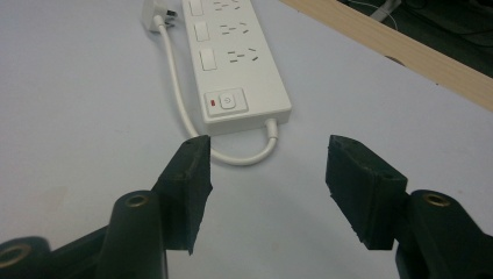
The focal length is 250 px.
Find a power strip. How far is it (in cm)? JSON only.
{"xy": [243, 97], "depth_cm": 24.1}
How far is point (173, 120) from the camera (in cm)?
25.5
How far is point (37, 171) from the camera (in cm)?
22.0
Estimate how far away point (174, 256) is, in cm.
19.5
